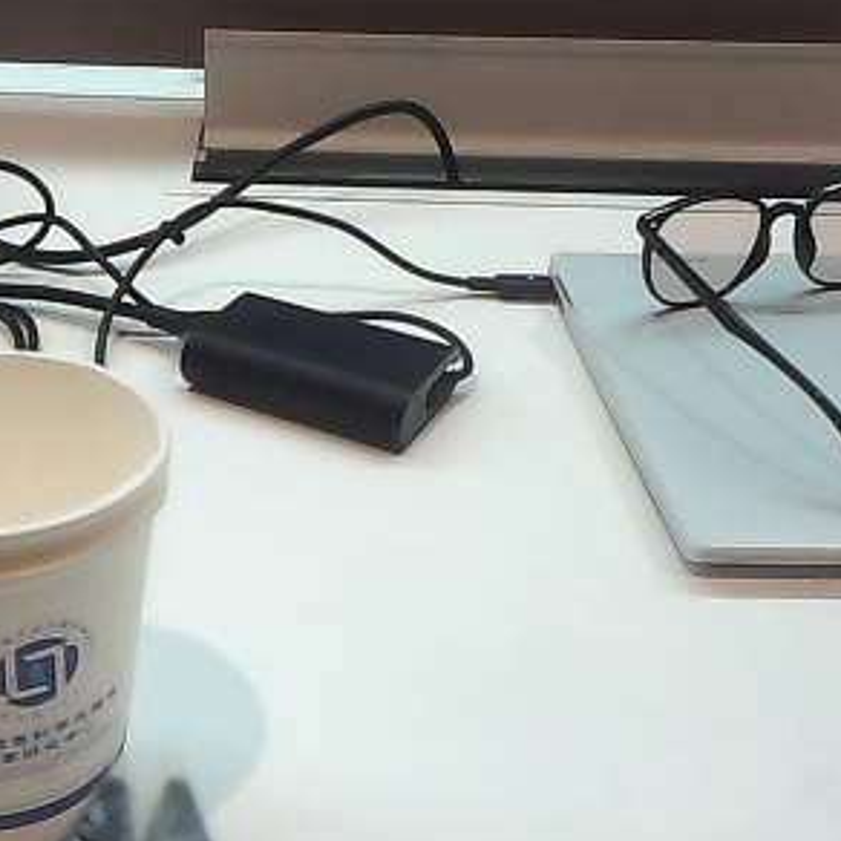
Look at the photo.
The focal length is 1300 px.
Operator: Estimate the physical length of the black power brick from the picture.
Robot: Roughly 9.6cm.
